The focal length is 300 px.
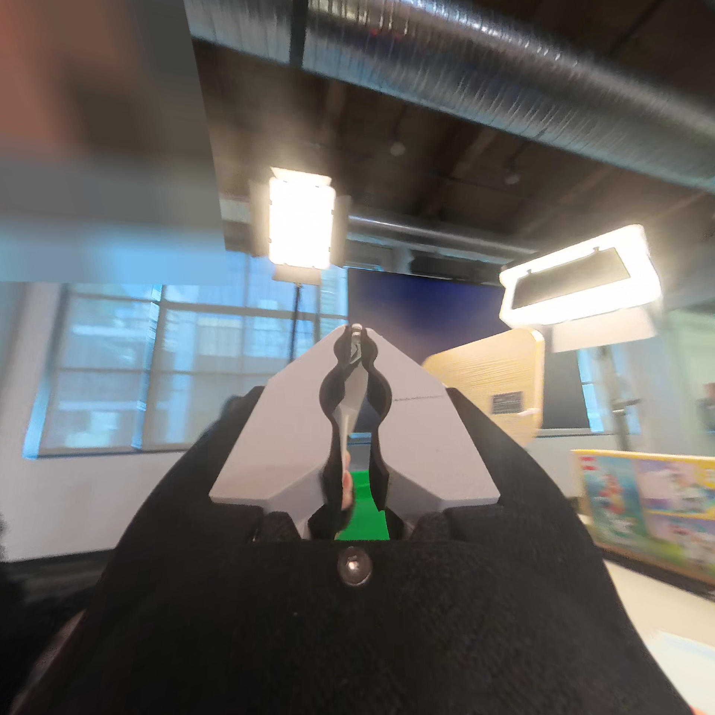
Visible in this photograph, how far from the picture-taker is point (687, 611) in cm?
30.1

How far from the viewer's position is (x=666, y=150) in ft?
6.735

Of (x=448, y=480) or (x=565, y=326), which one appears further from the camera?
(x=565, y=326)

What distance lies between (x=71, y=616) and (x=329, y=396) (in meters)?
0.316

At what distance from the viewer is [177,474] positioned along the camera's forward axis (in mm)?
69

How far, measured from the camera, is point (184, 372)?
2.796 m

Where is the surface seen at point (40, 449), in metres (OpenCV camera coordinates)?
(-2.489, 0.723, 2.354)

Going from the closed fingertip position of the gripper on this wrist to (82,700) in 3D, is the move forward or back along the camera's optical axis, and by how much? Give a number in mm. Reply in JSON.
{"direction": "back", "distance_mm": 115}

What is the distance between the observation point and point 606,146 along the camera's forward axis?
78.75 inches

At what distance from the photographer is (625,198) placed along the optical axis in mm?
3149

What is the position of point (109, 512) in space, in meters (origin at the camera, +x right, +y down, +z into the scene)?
(-1.938, 1.216, 2.346)

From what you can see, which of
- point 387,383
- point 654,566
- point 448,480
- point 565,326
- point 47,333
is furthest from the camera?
point 47,333

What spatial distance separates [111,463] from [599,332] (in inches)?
126.56

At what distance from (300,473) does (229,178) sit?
116.70 inches

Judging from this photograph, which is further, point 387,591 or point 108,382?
point 108,382

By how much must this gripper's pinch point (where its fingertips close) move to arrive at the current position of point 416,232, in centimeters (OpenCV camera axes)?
(57.0, -119.6, 276.0)

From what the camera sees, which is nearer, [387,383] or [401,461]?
[401,461]

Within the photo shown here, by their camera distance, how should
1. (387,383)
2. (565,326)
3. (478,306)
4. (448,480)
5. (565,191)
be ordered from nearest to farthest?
(448,480) < (387,383) < (565,326) < (478,306) < (565,191)

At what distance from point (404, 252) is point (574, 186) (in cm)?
171.6

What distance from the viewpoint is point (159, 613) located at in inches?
1.77

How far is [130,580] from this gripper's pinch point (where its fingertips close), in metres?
0.120

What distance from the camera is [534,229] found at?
353.9 centimetres

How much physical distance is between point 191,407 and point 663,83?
13.302ft

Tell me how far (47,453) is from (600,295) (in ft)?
11.526

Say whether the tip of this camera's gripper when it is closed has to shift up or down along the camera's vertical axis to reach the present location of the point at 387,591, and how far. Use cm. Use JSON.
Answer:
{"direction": "down", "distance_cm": 5.0}

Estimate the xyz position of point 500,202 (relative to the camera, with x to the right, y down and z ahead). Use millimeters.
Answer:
(1515, -1637, 3175)

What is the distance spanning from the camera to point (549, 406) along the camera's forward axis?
1.949 metres
